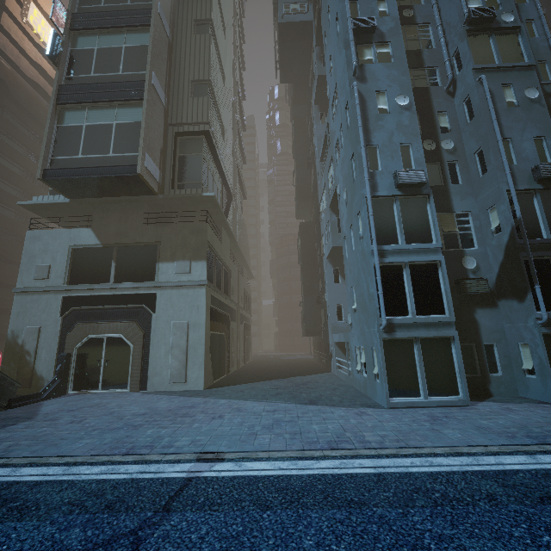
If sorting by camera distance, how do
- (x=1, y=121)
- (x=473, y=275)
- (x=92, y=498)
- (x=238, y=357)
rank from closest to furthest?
(x=92, y=498) → (x=473, y=275) → (x=238, y=357) → (x=1, y=121)

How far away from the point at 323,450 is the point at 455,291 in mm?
9810

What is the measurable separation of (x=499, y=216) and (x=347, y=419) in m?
10.9

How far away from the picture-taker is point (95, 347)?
16.4 m

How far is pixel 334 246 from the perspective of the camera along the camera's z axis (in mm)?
19484

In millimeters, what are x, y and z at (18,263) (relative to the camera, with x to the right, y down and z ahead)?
(-33057, -1495, 35438)

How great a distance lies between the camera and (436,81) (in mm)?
15289

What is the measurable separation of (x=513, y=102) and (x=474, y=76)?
2.19m

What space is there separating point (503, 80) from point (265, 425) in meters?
18.6

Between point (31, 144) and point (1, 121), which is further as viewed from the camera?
point (31, 144)

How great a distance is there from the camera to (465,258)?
41.9 feet

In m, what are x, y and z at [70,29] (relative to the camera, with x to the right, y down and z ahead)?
(-13.79, -16.51, 18.50)

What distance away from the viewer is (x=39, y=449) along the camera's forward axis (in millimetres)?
7152

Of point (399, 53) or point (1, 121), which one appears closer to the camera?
point (399, 53)

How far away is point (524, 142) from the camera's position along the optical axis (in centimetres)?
1245

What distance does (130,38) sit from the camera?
18.4 meters

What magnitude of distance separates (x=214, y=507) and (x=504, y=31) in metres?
22.6

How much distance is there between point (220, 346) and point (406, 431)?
589 inches

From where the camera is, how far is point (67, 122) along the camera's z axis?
17.0m

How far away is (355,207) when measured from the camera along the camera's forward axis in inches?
514

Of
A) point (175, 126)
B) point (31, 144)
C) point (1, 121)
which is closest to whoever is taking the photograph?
point (175, 126)

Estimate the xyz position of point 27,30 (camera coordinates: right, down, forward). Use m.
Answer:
(-32.88, -32.53, 36.59)

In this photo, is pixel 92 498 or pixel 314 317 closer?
pixel 92 498
